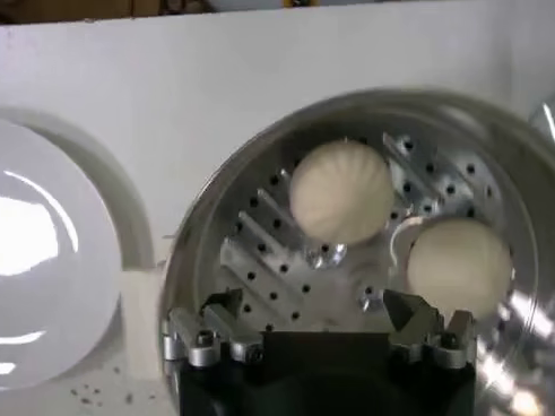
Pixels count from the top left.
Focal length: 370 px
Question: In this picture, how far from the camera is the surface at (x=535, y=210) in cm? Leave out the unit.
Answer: 27.6

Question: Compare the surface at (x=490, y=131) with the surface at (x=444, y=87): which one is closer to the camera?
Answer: surface at (x=490, y=131)

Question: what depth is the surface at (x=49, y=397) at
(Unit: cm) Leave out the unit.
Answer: 48.3

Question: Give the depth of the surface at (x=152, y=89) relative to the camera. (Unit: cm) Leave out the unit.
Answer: 42.2

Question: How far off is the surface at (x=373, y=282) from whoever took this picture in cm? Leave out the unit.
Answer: 30.1

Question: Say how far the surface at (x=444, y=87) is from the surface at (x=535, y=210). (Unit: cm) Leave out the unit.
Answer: 20.0

